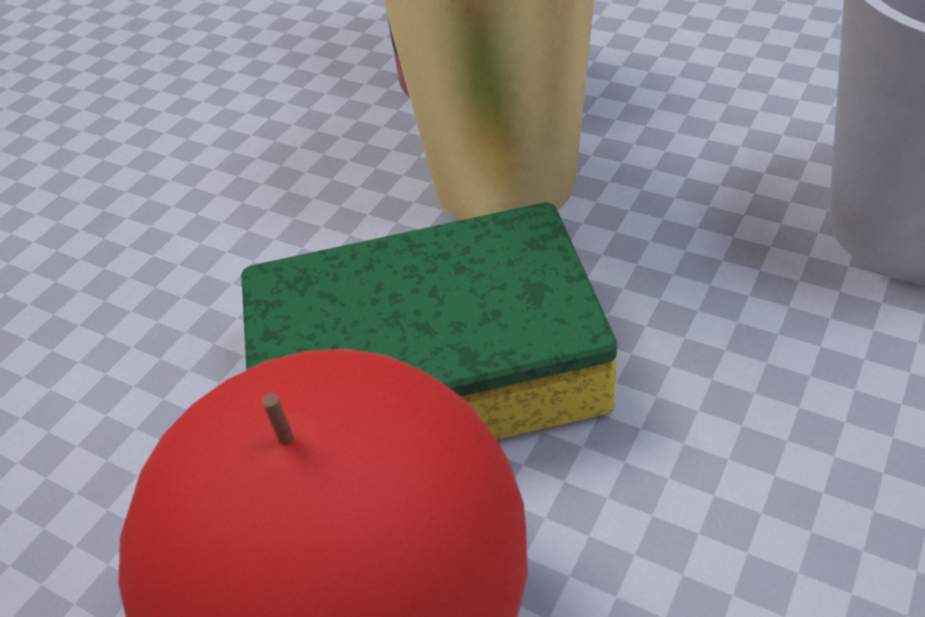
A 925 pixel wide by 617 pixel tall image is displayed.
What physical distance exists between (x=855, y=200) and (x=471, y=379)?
0.12 meters

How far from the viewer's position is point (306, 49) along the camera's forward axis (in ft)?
1.19

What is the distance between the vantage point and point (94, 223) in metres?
0.30

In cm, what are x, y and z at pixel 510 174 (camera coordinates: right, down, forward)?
(1.4, -3.8, 25.7)

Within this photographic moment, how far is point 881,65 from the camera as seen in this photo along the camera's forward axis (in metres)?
0.20

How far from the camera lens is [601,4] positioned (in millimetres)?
364

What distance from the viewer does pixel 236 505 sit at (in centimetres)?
13.6

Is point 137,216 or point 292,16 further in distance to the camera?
point 292,16

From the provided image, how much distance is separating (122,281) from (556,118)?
0.14 metres

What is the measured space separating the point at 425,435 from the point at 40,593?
115 mm

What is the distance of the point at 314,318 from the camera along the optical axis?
0.22m

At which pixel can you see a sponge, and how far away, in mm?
(452,314), 214 mm

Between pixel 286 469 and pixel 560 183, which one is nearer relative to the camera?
pixel 286 469

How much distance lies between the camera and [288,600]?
13.0 cm

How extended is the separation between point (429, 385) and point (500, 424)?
58 mm

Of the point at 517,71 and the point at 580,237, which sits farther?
the point at 580,237

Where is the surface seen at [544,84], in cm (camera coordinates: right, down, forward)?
(2.2, -5.9, 23.6)

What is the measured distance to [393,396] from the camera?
15.1cm
